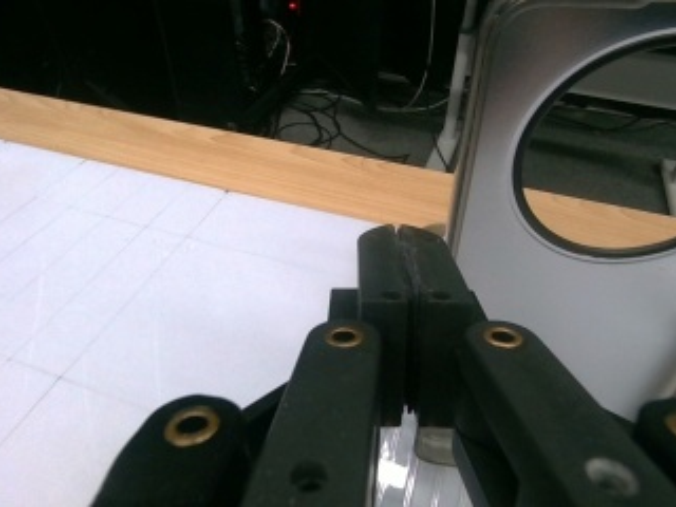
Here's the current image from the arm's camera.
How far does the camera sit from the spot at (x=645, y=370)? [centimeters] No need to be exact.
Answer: approx. 13 centimeters
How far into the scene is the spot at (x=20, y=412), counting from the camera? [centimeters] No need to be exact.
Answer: approx. 20 centimeters
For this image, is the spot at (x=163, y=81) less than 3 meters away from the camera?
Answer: yes
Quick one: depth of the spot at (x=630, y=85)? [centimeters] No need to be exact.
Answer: approx. 133 centimeters
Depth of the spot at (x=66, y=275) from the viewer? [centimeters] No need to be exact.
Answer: approx. 26 centimeters
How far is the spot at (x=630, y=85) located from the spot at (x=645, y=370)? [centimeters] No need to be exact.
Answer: approx. 154 centimeters
